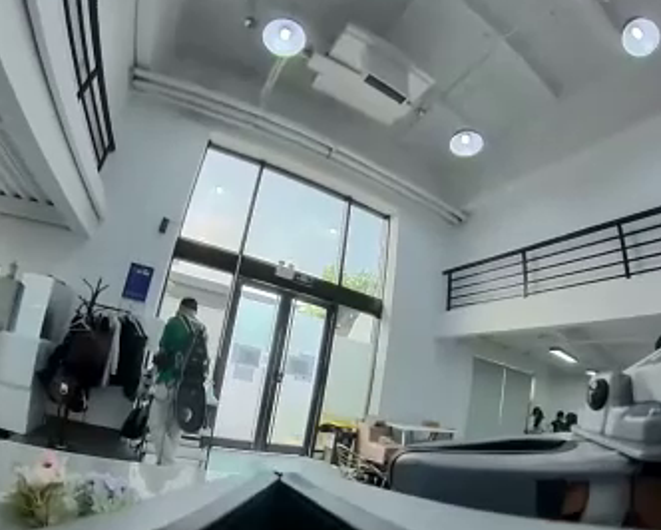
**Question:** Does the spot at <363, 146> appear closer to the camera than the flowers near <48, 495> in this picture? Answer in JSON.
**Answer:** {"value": false}

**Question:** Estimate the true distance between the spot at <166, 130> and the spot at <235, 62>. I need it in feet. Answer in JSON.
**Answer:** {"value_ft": 5.5}

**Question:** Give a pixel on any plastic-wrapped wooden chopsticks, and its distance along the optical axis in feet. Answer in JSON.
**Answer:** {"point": null, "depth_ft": null}

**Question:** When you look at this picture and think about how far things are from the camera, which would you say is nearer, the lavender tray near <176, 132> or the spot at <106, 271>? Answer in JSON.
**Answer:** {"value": null}

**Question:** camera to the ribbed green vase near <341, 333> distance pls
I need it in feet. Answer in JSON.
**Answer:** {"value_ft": null}

